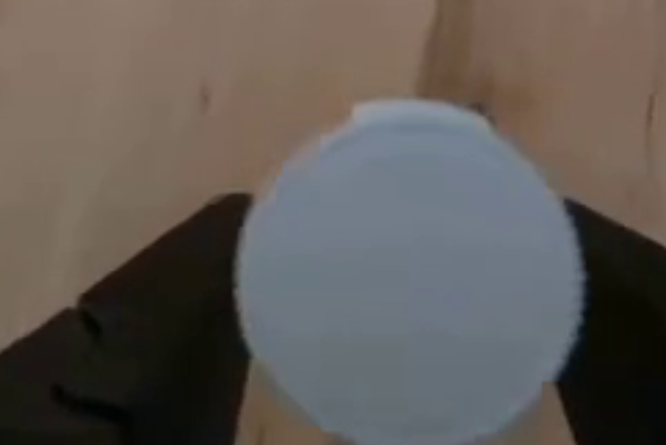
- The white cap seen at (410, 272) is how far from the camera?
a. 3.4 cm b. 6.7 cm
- b
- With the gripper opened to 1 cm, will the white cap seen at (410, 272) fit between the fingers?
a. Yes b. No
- b
